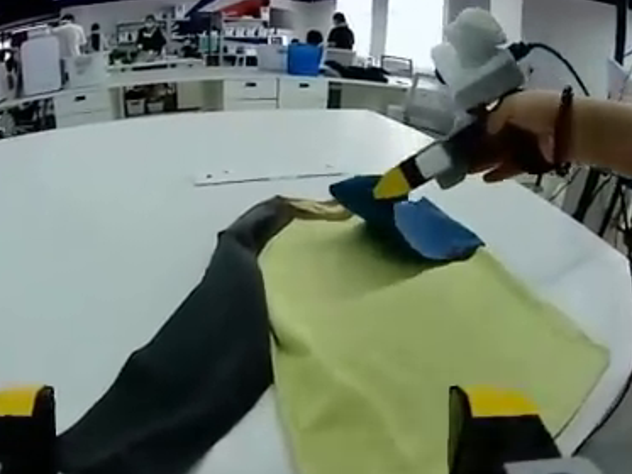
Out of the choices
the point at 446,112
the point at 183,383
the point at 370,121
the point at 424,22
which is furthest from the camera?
the point at 424,22

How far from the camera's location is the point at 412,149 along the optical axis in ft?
2.88

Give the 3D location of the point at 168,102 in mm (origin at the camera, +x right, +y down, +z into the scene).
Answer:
(-1844, -1772, 4130)

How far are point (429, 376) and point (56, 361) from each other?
0.33 metres

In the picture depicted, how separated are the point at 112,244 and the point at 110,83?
7.039 feet

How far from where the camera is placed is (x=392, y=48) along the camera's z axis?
17.315 ft

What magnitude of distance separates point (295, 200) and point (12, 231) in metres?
0.45

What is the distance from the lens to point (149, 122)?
0.94m

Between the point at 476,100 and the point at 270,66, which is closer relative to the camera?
the point at 476,100

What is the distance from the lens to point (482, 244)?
0.46 metres

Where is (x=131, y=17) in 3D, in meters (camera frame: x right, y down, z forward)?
(-3.095, -4.018, 4.925)

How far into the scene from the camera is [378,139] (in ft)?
3.02

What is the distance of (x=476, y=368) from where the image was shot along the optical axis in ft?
0.96

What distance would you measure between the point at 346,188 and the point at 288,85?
7.660 feet

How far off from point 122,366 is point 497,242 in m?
0.52

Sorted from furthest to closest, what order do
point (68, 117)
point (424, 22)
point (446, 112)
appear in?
point (424, 22) > point (446, 112) > point (68, 117)

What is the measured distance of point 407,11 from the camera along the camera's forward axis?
15.737ft

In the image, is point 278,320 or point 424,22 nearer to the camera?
point 278,320

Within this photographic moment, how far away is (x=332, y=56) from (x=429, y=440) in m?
3.26

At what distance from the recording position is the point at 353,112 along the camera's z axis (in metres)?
1.21

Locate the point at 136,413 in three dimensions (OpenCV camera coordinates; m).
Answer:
(-0.123, 0.128, 0.209)

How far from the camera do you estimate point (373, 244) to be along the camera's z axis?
44.2cm
